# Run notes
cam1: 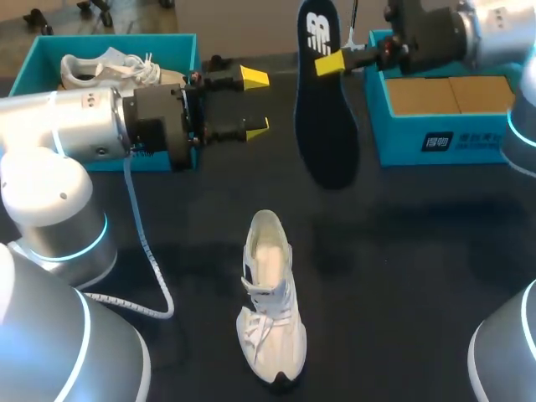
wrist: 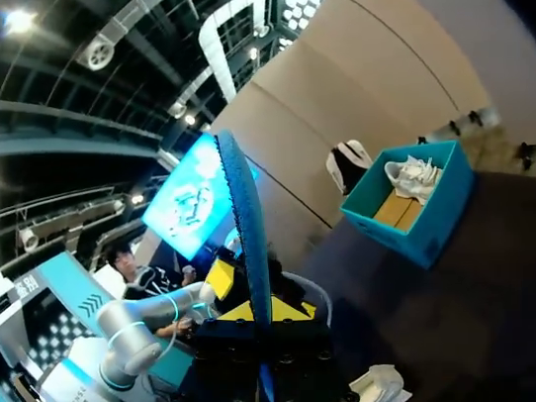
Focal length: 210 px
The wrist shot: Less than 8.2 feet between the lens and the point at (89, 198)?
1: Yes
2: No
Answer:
2: No
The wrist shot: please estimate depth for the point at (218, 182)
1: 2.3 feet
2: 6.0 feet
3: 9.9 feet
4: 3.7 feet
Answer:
2: 6.0 feet
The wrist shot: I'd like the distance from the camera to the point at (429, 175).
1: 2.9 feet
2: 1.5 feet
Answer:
2: 1.5 feet
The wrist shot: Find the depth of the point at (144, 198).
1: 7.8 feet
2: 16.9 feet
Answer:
2: 16.9 feet
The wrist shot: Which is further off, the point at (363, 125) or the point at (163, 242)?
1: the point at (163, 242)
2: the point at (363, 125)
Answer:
1: the point at (163, 242)
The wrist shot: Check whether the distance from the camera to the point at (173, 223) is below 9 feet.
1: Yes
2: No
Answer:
1: Yes
